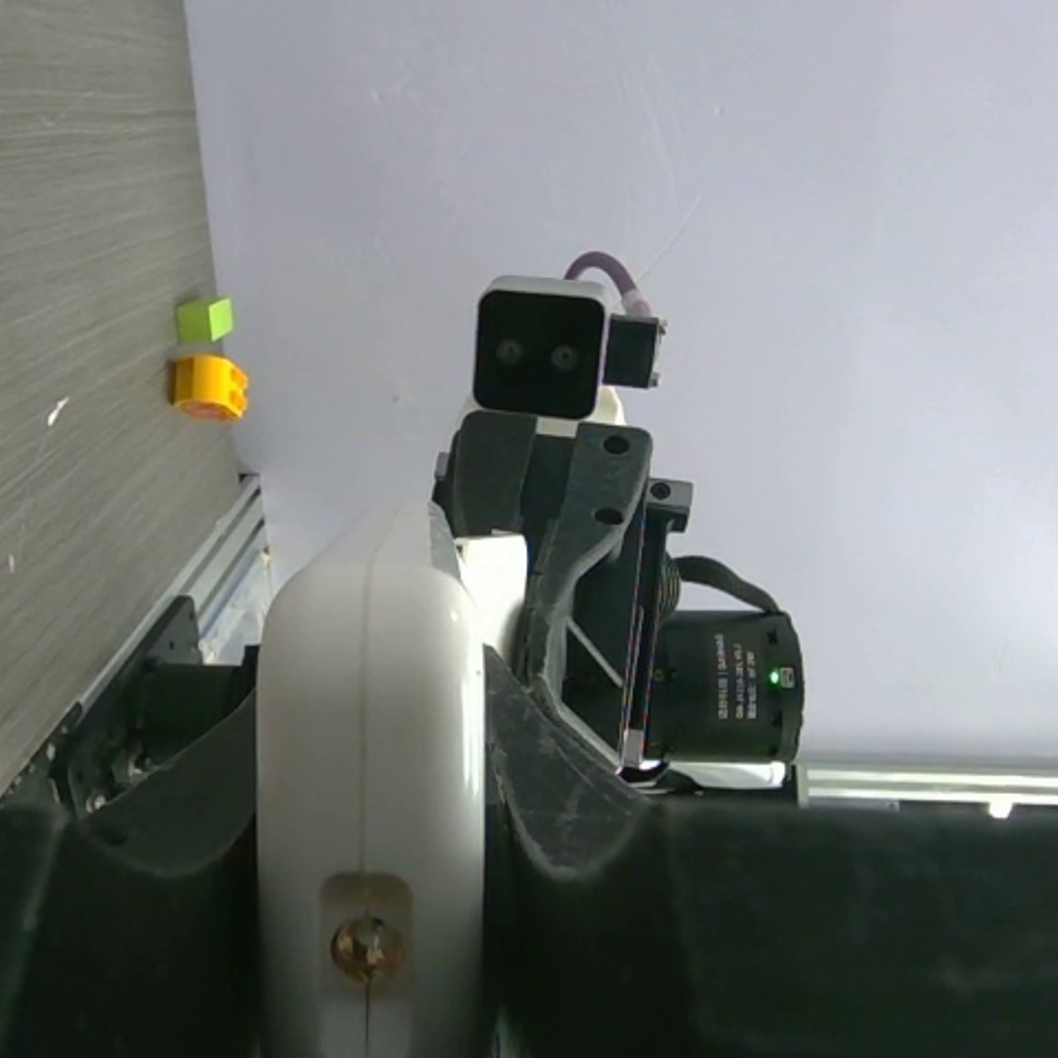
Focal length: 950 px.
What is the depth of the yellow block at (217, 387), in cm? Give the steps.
Real span: about 4.8 cm
Edges: (176, 385), (246, 390)
Span in pixels = sqrt((246 - 176)^2 + (390 - 385)^2) = 70 px
Depth = focal length * real span / span in pixels = 950 * 4.8 / 70 = 65.1 cm
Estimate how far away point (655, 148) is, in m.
0.70
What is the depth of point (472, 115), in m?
0.70
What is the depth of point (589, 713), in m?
0.25
